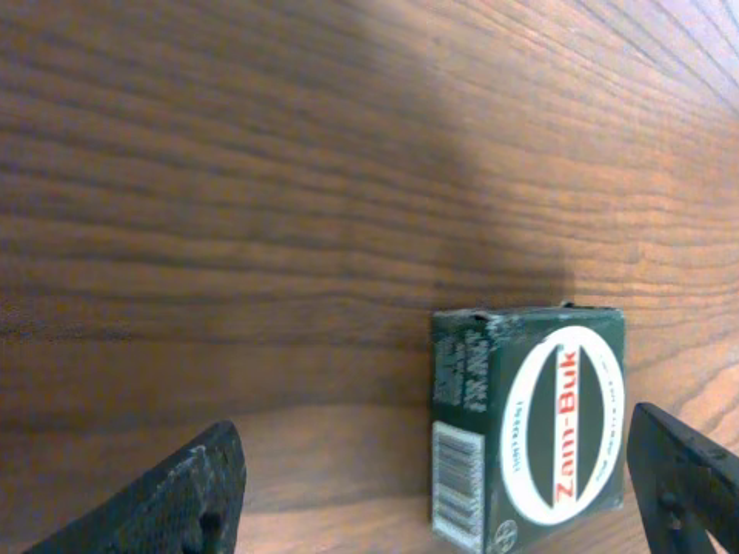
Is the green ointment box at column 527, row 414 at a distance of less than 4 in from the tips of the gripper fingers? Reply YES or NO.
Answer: YES
